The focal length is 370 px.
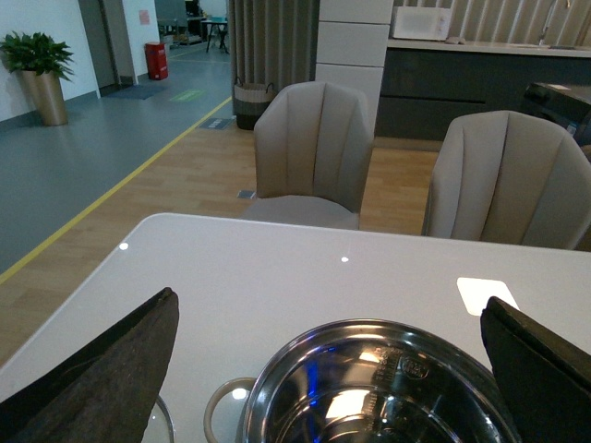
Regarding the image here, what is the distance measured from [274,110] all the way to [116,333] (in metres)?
1.402

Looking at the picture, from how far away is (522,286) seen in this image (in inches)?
26.07

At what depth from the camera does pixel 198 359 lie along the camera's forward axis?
1.668 feet

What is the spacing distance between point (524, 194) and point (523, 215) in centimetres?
7.2

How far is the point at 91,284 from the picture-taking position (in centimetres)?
64.1

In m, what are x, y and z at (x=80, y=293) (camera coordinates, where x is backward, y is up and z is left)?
(-0.620, -0.113, 0.363)

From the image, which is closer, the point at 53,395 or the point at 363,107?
the point at 53,395

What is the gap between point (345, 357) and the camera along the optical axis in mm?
372

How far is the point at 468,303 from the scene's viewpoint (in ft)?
2.044

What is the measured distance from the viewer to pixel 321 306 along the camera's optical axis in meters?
0.608

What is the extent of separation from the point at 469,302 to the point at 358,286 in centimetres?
18.9

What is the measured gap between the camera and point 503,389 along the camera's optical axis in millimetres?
90

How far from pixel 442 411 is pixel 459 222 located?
914 mm

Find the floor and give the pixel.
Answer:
(186, 185)

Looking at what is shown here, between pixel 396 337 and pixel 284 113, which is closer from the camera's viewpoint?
pixel 396 337

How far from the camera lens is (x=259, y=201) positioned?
1.568m

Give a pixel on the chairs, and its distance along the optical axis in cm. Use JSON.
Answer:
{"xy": [314, 149], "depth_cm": 147.8}

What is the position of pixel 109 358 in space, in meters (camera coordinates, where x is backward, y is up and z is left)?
(-0.071, -0.026, 0.036)

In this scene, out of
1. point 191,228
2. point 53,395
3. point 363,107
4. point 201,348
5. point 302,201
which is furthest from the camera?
point 302,201
